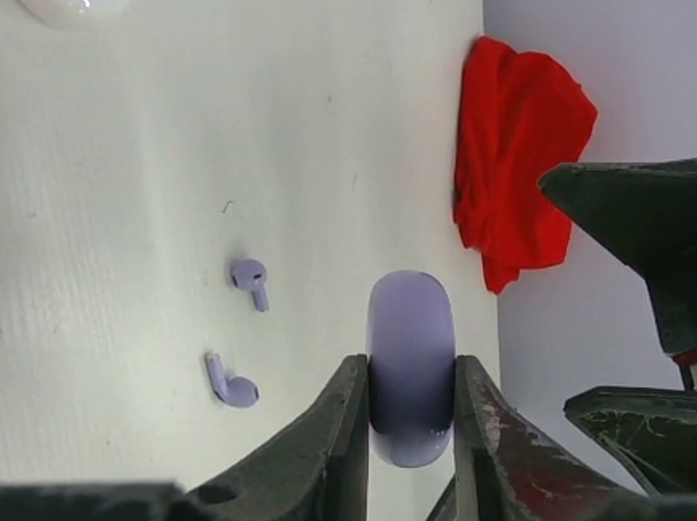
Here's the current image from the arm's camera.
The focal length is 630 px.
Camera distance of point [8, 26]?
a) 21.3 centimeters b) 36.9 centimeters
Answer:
a
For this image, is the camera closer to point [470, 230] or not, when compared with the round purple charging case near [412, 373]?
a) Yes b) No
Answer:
b
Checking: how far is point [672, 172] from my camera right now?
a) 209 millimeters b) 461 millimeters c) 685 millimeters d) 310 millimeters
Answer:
a
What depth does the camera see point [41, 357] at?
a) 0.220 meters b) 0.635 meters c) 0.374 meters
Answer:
a
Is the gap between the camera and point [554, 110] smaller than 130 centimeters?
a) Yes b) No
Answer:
a
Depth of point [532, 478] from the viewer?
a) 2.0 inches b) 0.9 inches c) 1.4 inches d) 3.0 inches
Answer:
d
